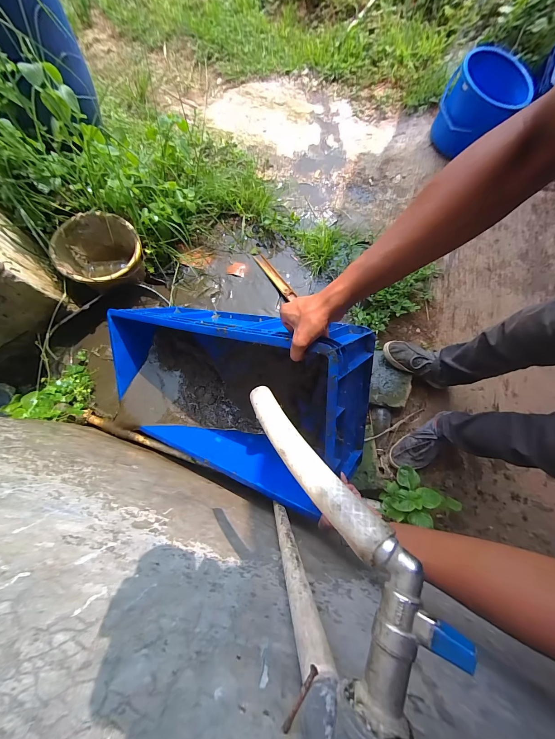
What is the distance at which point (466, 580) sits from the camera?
0.282 meters

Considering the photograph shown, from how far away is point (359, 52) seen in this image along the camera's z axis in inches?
53.22

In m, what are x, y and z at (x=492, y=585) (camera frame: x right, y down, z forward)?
(0.205, 0.206, 0.267)

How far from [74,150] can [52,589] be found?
1.288m

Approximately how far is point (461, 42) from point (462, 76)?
2.349 ft

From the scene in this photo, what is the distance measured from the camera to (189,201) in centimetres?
100.7

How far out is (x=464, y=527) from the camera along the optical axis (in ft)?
2.805

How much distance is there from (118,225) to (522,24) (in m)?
2.074

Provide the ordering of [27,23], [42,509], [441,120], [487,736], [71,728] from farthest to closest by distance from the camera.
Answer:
[441,120] → [27,23] → [42,509] → [487,736] → [71,728]

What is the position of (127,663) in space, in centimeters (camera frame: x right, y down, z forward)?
(-8.3, 16.3, 15.5)

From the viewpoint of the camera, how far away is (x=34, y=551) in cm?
22.3

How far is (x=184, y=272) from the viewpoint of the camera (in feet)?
3.672

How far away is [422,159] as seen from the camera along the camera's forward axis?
48.62 inches

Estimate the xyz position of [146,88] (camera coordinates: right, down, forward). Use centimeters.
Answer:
(-63.9, -137.6, 136.5)

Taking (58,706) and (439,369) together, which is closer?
(58,706)

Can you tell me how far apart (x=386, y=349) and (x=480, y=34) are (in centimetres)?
181.6

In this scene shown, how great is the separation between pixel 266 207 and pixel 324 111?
25.70 inches

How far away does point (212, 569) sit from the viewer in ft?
0.939

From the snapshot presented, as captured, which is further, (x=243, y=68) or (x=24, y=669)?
(x=243, y=68)

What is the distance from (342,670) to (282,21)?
237.2 cm

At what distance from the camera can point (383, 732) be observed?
0.351 feet

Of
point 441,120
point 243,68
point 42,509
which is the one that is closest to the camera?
point 42,509

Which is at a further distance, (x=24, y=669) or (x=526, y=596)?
(x=526, y=596)
